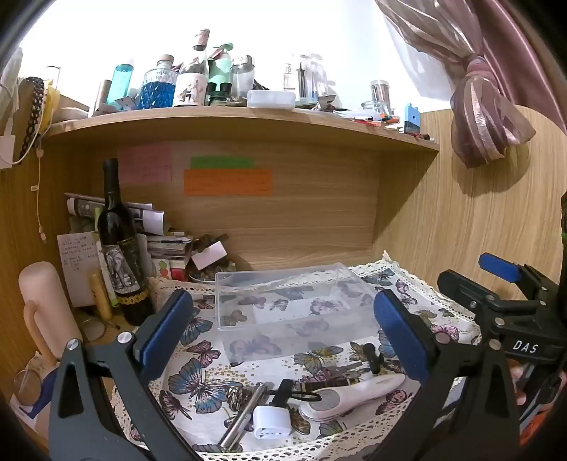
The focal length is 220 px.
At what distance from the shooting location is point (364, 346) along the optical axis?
294 mm

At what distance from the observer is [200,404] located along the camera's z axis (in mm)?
183

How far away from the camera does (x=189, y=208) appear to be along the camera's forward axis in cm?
46.8

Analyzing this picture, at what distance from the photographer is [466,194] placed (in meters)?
0.313

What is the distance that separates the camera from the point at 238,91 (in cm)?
33.4

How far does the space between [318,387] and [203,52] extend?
52.2cm

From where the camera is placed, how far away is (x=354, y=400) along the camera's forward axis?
178 millimetres

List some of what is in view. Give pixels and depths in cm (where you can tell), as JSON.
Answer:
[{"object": "wooden shelf", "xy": [248, 120], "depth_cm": 27.6}, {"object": "white plug adapter", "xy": [271, 422]}, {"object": "metal rod", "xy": [245, 415], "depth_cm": 17.1}, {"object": "pale cylinder", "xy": [46, 305]}, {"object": "black clip", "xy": [372, 358], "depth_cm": 26.1}, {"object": "clear plastic box", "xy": [291, 312]}]

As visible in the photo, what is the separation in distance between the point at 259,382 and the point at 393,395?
177 mm

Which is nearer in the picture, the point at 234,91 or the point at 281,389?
the point at 281,389

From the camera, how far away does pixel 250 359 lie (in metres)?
0.267

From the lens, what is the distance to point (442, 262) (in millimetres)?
380

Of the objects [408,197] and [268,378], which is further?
[408,197]

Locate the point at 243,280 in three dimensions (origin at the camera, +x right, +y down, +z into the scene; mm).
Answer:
(-78, 99, 413)

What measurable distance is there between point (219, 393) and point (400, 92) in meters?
0.799

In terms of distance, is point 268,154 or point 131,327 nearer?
point 131,327

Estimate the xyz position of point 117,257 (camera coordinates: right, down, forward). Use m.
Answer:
(-0.260, 0.045, 0.267)

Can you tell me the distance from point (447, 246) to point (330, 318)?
309 millimetres
